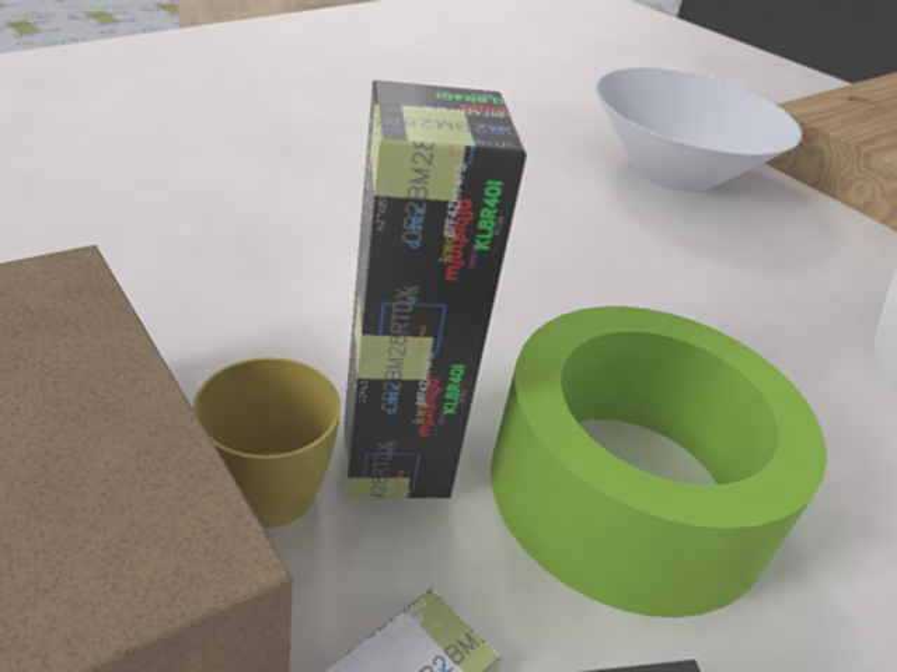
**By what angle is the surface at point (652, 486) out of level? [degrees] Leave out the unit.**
0

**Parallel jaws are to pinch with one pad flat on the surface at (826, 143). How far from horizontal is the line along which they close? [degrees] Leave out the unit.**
0

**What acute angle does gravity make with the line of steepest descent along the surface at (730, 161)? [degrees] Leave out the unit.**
39

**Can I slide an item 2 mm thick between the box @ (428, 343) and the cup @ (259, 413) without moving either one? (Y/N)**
Y.

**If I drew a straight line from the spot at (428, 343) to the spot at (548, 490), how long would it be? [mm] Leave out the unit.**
63

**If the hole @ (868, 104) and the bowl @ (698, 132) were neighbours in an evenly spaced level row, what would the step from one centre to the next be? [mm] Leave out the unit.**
173

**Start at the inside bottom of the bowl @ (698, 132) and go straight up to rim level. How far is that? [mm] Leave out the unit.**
44

